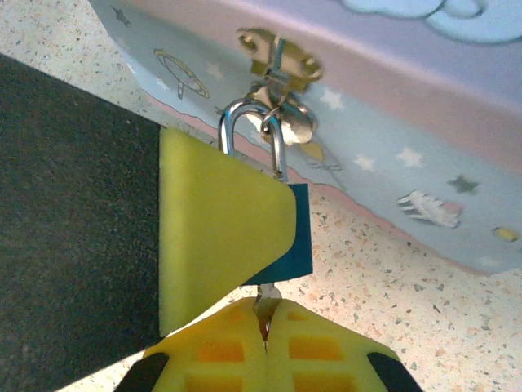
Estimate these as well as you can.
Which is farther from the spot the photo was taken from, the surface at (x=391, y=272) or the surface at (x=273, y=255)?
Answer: The surface at (x=391, y=272).
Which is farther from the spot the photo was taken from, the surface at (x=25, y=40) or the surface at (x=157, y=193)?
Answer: The surface at (x=25, y=40).
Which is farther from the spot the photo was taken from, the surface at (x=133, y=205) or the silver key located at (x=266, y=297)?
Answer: The silver key located at (x=266, y=297).
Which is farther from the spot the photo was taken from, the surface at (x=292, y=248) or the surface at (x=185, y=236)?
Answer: The surface at (x=292, y=248).
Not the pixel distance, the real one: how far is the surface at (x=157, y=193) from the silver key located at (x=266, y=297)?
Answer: 0.049 m.
